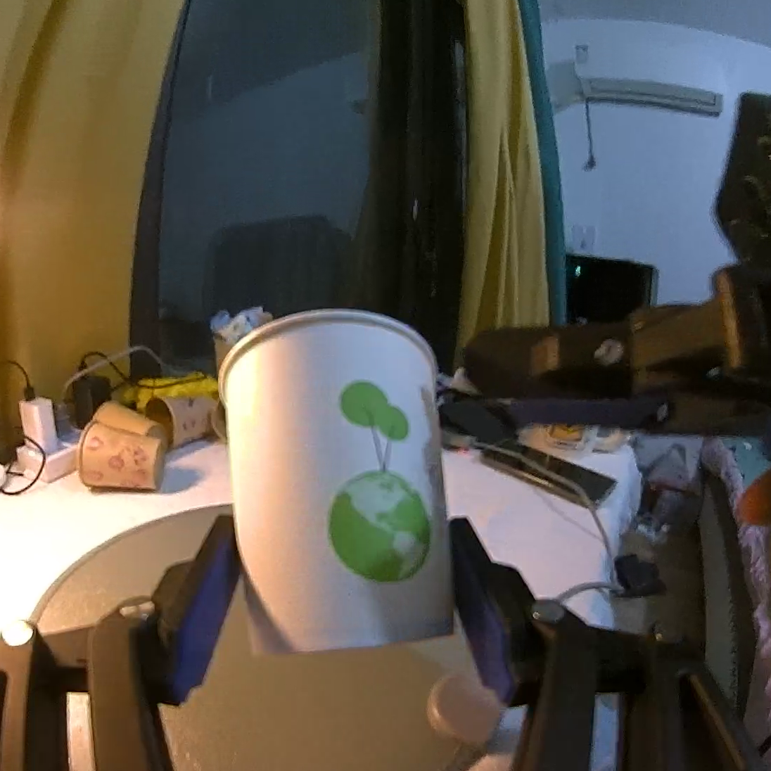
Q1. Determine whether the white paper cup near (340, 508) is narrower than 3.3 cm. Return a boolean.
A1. False

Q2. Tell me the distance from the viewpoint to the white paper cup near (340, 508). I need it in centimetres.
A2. 9.2 cm

